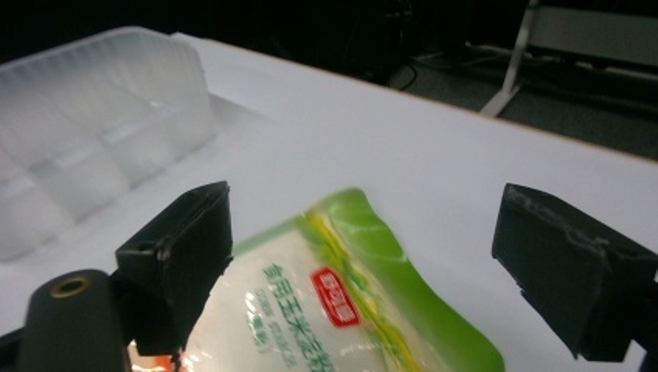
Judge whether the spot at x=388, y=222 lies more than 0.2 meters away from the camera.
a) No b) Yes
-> b) Yes
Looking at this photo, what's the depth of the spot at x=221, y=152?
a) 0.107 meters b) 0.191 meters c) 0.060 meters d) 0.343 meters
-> d) 0.343 meters
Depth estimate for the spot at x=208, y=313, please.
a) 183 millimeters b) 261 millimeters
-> a) 183 millimeters
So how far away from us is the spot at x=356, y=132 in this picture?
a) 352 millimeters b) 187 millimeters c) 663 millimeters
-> a) 352 millimeters
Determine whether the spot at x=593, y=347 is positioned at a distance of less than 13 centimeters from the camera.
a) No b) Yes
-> b) Yes
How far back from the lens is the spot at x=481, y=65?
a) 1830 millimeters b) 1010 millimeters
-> a) 1830 millimeters
